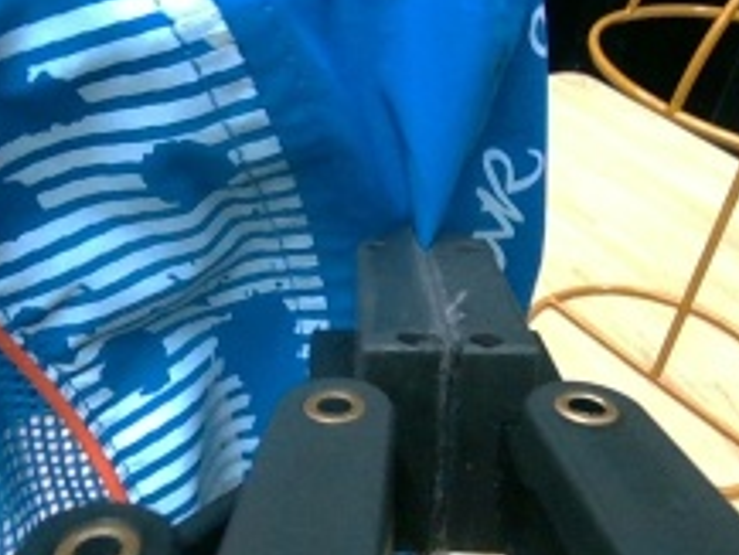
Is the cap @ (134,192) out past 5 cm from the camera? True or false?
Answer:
true
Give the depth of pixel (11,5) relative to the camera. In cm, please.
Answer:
10.5 cm
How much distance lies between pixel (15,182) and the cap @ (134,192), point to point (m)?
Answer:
0.016 m
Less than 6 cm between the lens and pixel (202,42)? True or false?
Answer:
false
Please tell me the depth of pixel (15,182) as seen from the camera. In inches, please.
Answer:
3.8 in
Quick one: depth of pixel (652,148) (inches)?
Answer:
26.1 in
